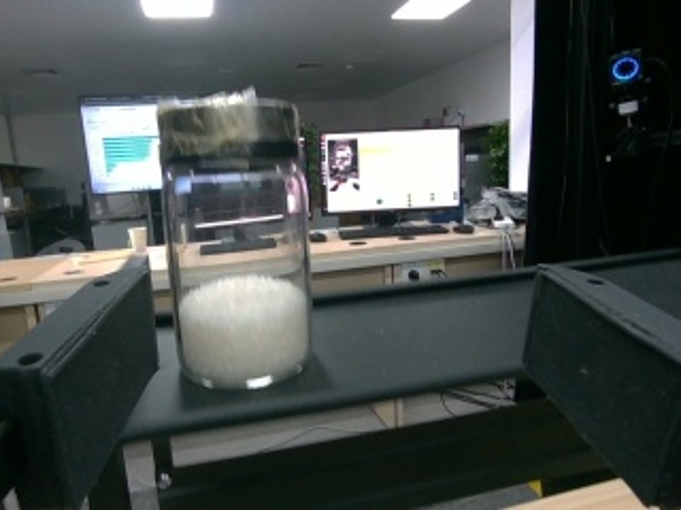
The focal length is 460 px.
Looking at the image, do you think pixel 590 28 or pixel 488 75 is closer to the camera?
pixel 590 28

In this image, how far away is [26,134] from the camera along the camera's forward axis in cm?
533.1

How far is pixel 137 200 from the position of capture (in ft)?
14.304

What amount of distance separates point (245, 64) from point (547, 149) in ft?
15.094

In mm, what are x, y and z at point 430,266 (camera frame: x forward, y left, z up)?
(1589, -300, -39)

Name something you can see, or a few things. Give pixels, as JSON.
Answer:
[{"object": "jar", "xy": [237, 256]}]

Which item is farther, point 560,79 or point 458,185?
point 458,185

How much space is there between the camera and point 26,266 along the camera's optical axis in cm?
156.1

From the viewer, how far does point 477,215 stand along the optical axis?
1866 mm

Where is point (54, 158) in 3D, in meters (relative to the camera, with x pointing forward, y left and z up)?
(5.427, 3.544, 1.201)

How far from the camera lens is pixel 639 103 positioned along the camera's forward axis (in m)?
1.118

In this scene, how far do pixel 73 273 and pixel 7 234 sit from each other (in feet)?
11.421

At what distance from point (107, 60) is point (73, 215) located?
1.904 m

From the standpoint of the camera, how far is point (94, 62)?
454.5 cm

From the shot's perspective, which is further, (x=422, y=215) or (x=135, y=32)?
(x=135, y=32)

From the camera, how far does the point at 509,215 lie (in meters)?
1.791

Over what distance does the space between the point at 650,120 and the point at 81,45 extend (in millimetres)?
4716

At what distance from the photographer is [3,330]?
125.3 centimetres
